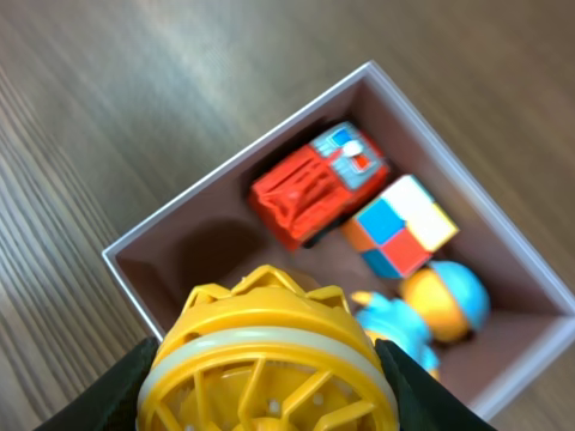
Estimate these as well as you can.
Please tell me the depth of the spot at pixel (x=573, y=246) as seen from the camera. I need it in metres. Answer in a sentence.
As far as I can tell, the spot at pixel (x=573, y=246) is 0.321 m from the camera.
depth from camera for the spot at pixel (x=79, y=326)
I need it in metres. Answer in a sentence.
In this image, the depth of the spot at pixel (x=79, y=326) is roughly 0.282 m.
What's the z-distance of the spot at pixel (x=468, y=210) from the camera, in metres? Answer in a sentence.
The spot at pixel (x=468, y=210) is at a depth of 0.243 m.
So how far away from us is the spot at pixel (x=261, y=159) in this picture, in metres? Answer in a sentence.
Looking through the camera, the spot at pixel (x=261, y=159) is about 0.237 m away.
